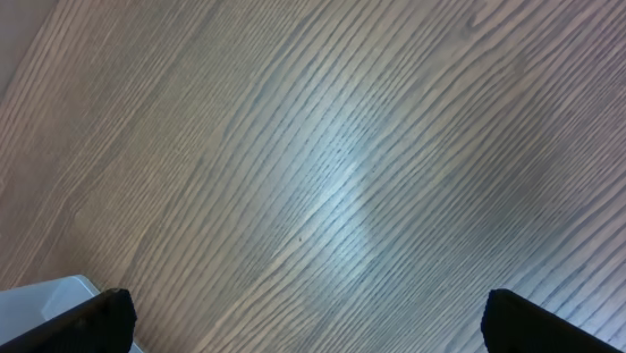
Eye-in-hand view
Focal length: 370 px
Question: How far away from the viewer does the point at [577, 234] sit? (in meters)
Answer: 0.294 meters

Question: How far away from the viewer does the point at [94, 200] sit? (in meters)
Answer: 0.401 meters

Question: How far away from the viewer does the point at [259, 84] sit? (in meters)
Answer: 0.351 meters

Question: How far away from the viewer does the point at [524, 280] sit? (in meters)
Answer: 0.305 meters

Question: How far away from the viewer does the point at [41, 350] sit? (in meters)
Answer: 0.065 meters

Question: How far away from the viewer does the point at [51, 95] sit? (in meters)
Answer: 0.409 meters

